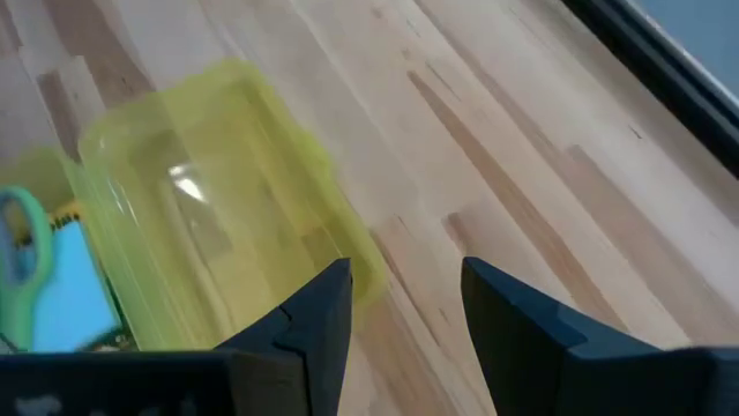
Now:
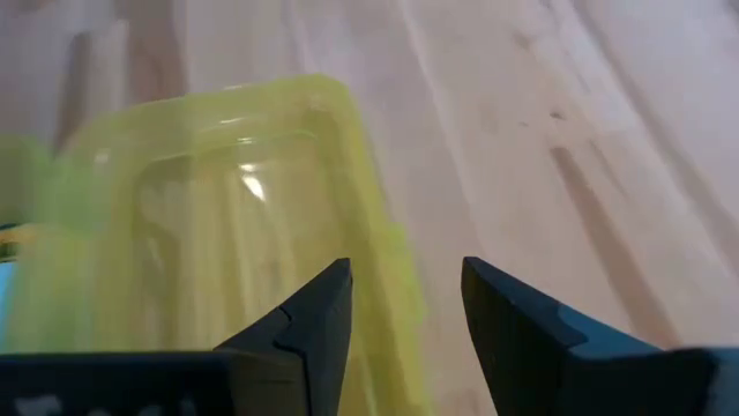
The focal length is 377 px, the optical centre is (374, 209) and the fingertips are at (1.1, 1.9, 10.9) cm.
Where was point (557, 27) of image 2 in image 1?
[395, 0]
